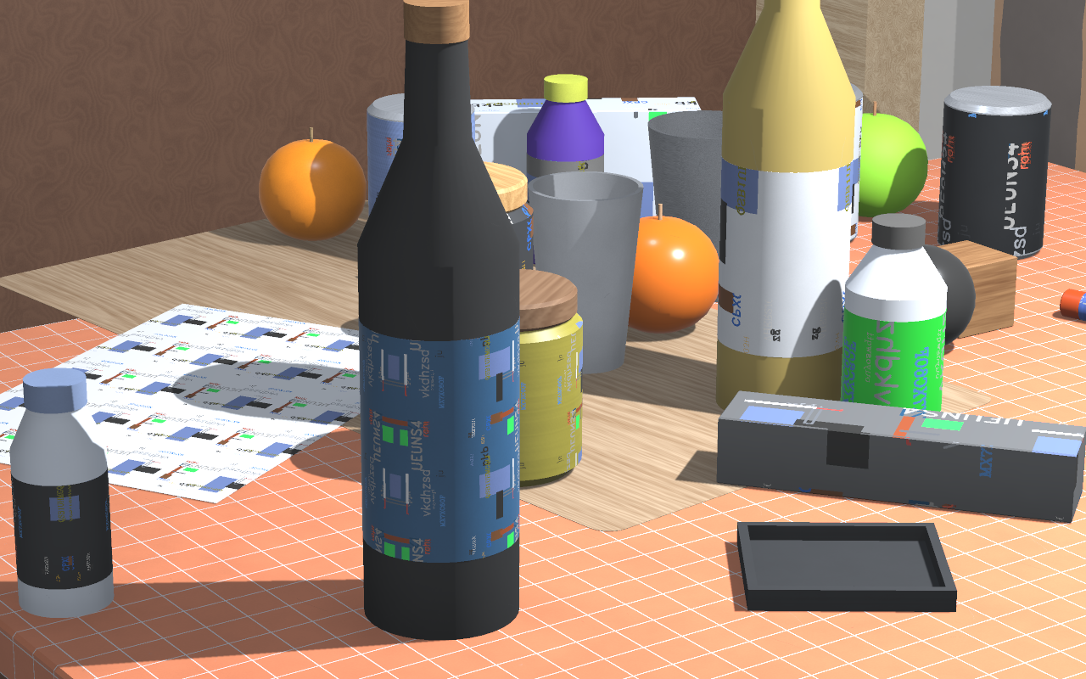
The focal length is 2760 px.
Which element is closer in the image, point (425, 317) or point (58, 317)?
point (425, 317)

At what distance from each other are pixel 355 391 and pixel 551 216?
15.8cm

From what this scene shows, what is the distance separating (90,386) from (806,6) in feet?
1.594

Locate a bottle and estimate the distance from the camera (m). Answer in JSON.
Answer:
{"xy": [439, 361], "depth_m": 1.271}

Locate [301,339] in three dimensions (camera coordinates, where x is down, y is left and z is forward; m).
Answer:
(0.000, 0.153, 1.751)

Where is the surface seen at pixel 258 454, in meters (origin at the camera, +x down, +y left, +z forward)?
(0.065, 0.160, 1.552)

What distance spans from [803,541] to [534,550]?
13.9 centimetres

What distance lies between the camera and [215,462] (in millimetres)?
1540

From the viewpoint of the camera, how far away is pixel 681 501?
1487 millimetres

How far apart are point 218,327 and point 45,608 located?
0.459 meters

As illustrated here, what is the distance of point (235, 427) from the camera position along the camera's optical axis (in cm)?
159.5

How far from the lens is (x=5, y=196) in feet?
6.934

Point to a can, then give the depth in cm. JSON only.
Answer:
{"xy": [994, 168], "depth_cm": 189.8}

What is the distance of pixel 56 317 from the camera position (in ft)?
7.105

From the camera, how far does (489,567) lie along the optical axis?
51.66 inches

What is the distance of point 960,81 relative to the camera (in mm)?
4980

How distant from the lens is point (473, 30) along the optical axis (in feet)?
7.614

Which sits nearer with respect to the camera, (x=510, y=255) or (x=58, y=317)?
(x=510, y=255)

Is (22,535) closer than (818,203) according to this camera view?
Yes
